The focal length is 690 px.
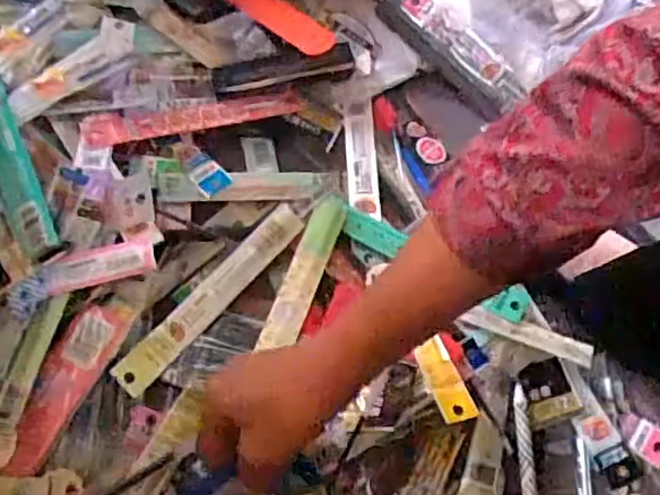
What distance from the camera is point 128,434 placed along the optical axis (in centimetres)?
47.2

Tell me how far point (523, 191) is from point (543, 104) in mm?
38

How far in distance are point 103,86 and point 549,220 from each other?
36.7cm

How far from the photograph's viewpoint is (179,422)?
0.48 m

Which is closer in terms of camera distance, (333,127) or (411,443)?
(411,443)

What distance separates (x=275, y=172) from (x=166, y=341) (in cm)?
16.1

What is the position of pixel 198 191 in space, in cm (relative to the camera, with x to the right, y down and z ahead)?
(-10.2, -4.3, 52.9)

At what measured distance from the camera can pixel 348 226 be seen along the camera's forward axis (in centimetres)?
53.1

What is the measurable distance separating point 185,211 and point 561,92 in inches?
12.78

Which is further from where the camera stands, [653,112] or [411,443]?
[411,443]

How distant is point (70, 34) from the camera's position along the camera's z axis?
0.55 m

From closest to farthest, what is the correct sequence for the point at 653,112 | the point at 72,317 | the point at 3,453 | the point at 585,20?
the point at 653,112 < the point at 3,453 < the point at 72,317 < the point at 585,20

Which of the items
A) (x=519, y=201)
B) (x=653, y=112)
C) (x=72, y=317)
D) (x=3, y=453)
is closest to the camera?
(x=653, y=112)

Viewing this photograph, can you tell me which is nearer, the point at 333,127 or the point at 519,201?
the point at 519,201

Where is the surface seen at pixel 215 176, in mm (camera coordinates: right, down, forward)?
(-89, -55, 531)

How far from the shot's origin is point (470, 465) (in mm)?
475

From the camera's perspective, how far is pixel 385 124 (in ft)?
1.93

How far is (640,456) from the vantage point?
0.49 metres

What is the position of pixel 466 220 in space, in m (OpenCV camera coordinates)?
(0.063, -0.012, 0.317)

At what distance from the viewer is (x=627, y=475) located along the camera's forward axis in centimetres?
47.9

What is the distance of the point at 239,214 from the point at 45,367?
178 mm

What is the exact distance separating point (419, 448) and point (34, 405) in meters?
0.26

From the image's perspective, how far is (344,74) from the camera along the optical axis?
0.59m
